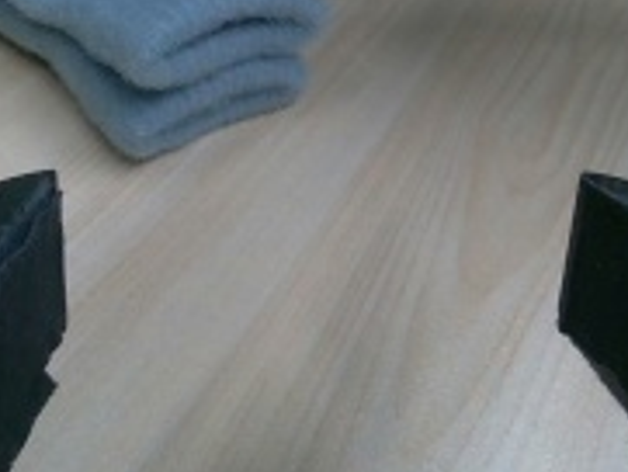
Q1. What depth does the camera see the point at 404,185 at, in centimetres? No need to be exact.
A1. The depth is 19 cm.

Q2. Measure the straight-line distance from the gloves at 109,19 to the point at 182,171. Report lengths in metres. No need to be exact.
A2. Roughly 0.04 m.

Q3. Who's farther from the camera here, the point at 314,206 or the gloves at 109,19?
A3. I'd go with the point at 314,206.

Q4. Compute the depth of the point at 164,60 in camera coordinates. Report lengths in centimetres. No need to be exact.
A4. Around 15 cm.

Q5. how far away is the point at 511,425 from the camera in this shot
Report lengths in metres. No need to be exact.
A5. Close to 0.15 m.

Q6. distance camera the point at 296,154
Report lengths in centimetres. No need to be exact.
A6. I'd say 18 cm.

